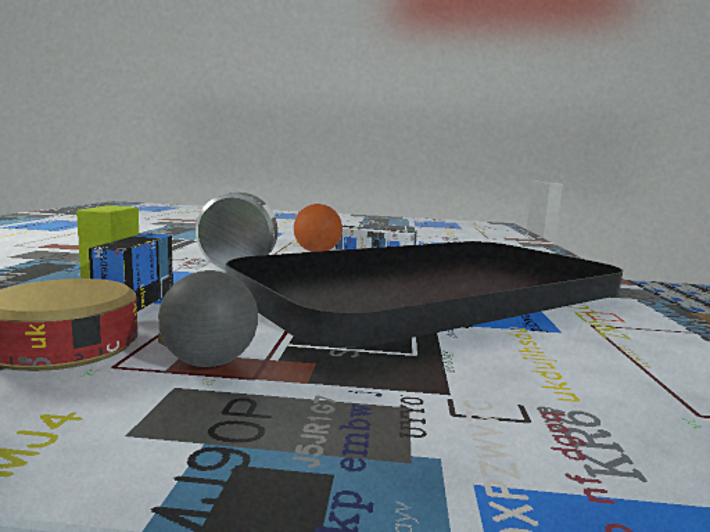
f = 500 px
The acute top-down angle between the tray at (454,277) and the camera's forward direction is 55 degrees.
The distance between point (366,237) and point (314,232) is 8.9 cm.
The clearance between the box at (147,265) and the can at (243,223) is 8.8 cm.
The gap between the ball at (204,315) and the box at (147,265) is 8.5 cm.
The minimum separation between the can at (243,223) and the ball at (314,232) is 8.2 cm.
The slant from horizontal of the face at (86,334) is 90 degrees.
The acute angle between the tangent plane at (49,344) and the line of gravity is 0 degrees.
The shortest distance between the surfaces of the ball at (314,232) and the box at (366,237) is 0.8 cm.
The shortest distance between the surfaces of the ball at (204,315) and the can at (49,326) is 2.8 cm.
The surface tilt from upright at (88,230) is 0 degrees.
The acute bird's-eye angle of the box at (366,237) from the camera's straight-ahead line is 74 degrees.
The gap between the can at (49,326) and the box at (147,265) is 1.6 cm.
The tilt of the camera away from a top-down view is 78 degrees.
